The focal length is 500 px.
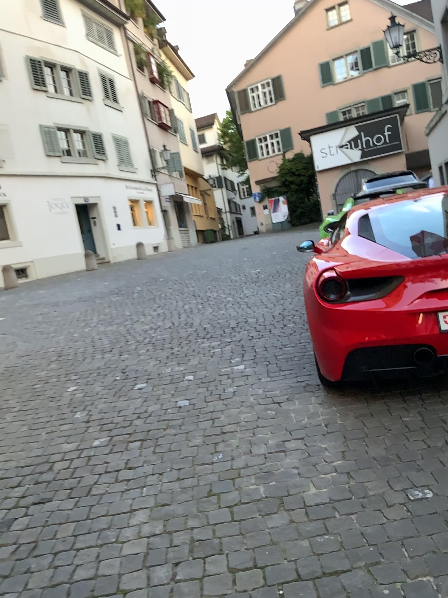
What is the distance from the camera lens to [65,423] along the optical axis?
12.1 ft

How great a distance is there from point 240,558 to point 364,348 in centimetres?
137

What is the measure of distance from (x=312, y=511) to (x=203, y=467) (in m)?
0.74

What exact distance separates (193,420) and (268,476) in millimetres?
959

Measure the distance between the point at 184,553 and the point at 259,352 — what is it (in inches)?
104

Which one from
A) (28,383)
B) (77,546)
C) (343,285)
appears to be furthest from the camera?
(28,383)

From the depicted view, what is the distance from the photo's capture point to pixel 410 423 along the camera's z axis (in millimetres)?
2758

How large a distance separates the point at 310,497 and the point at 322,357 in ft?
3.29

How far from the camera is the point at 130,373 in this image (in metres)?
4.64

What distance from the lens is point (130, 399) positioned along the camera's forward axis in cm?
396

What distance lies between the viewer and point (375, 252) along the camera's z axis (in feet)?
10.8

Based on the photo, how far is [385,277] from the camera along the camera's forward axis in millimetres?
2873

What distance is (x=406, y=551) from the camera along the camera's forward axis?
1.85 meters

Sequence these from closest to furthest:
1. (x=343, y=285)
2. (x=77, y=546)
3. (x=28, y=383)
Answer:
(x=77, y=546)
(x=343, y=285)
(x=28, y=383)

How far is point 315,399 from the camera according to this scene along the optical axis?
10.9 feet

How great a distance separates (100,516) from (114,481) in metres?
0.31

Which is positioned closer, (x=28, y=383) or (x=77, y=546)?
(x=77, y=546)

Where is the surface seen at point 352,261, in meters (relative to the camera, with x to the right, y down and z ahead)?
(0.80, -0.19, 3.08)

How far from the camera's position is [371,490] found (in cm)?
223

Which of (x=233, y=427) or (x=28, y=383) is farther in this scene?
(x=28, y=383)

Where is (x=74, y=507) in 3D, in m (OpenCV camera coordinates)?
(-0.75, 1.09, 2.53)

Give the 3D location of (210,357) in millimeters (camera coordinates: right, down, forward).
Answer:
(-123, 617, 4738)
